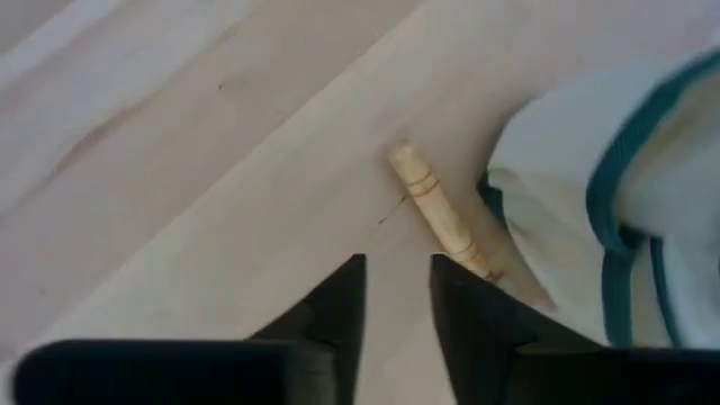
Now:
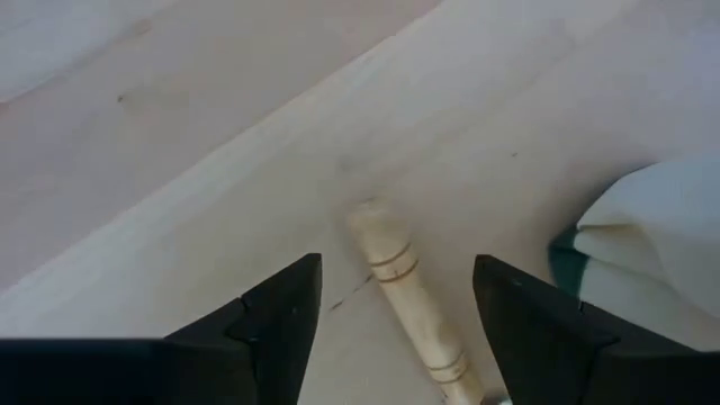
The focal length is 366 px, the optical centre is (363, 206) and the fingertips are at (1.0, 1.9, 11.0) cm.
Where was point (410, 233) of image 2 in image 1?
[429, 161]
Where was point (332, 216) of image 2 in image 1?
[375, 155]
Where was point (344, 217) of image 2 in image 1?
[385, 154]
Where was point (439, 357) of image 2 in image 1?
[458, 244]
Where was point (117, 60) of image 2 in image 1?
[216, 57]
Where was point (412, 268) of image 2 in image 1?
[435, 185]
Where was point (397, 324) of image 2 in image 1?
[426, 227]
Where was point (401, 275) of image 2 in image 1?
[428, 190]
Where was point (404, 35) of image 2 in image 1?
[407, 21]
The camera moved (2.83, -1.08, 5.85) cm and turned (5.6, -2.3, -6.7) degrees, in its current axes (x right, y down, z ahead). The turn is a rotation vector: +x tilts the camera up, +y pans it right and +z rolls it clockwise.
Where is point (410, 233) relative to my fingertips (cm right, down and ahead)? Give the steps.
Same point in image 1: (429, 161)
Lens distortion: small
Corrected for the turn = (429, 161) rotated by (-5.6, 2.3, 6.7) degrees = (447, 206)
Disparity in x = 447 − 410 = 37 px
Pixels from centre = 447 − 363 = 84 px
Depth = (focal length × move right − pixels from centre × move ahead) / disparity = (366 × 2.83 − 84 × 5.85) / 37 = (1035.78 − 491.4) / 37 = 544.38 / 37 = 14.7 cm
Right of the camera = (x − centre x) × depth / focal length = (410 − 363) × 14.7 / 366 = 1.9 cm
Down from the camera = (y − centre y) × depth / focal length = (233 − 206) × 14.7 / 366 = 1.1 cm
From the fingertips = (right, down, depth) − fingertips = (1.9, 1.1, 14.7) − (1.0, 1.9, 11.0) = (0.9, -0.8, 3.7) cm
Between the fingers? no
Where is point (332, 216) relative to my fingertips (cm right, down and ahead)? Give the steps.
Same point in image 1: (375, 155)
Lens distortion: small
Corrected for the turn = (375, 155) rotated by (-5.6, 2.3, 6.7) degrees = (393, 194)
Disparity in x = 393 − 332 = 61 px
Pixels from centre = 393 − 363 = 30 px
Depth = (focal length × move right − pixels from centre × move ahead) / disparity = (366 × 2.83 − 30 × 5.85) / 61 = (1035.78 − 175.5) / 61 = 860.28 / 61 = 14.1 cm
Right of the camera = (x − centre x) × depth / focal length = (332 − 363) × 14.1 / 366 = -1.2 cm
Down from the camera = (y − centre y) × depth / focal length = (216 − 206) × 14.1 / 366 = 0.4 cm
From the fingertips = (right, down, depth) − fingertips = (-1.2, 0.4, 14.1) − (1.0, 1.9, 11.0) = (-2.2, -1.5, 3.1) cm
Between the fingers? no
